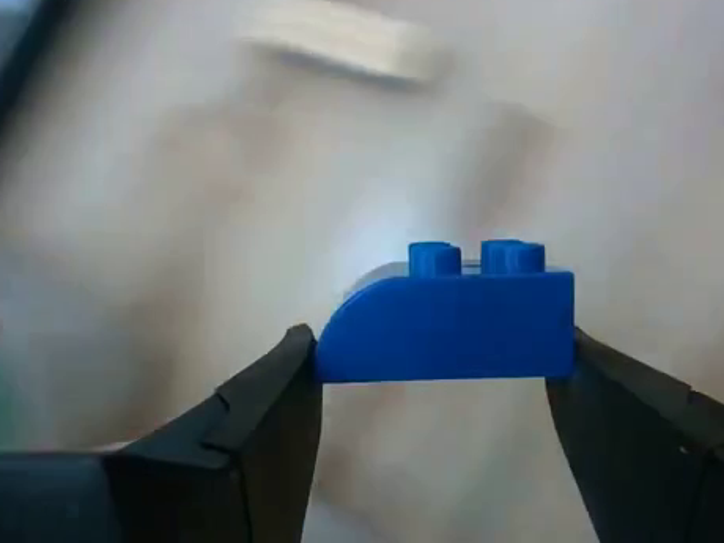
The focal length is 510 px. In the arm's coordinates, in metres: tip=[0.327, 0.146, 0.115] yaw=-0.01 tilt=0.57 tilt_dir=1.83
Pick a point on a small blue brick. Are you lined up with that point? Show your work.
Small blue brick: pixel (435, 323)
Spot straight below the gripper: (432, 352)
Offset right in the picture ≈ 0.002 m
Offset up in the picture ≈ 0.005 m
Picture right, in the arm's axes = (cos(yaw), sin(yaw)) = (cos(-0.01), sin(-0.01)) = (1.000, -0.010)
Picture up, in the arm's axes = (-sin(yaw), cos(yaw)) = (0.010, 1.000)
Move = offset right × picture right + offset up × picture up = 0.002 × (1.000, -0.010) + 0.005 × (0.010, 1.000) = (0.002, 0.005) m
New position = tip + move = (0.327, 0.146) + (0.002, 0.005) = (0.329, 0.151) m
Length of the move = √(0.002² + 0.005²) = 0.005 m
Lined up (within 0.02 m)? 0.005 < 0.02, so yes
